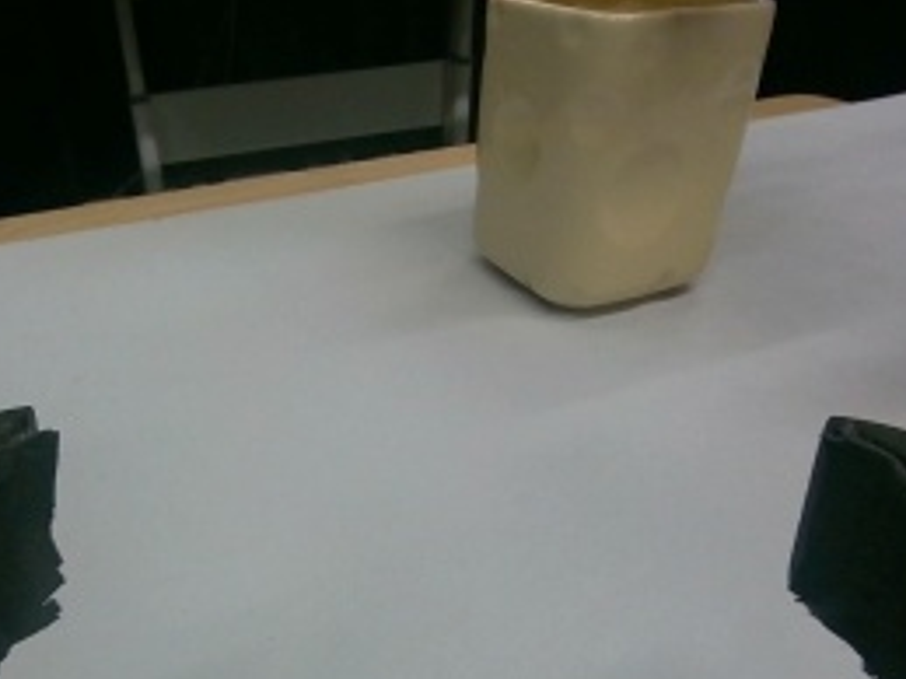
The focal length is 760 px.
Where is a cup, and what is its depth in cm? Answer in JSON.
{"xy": [620, 71], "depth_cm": 25.1}
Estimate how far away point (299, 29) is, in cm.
166.3
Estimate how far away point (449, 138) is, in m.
1.87
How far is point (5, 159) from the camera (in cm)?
158.5
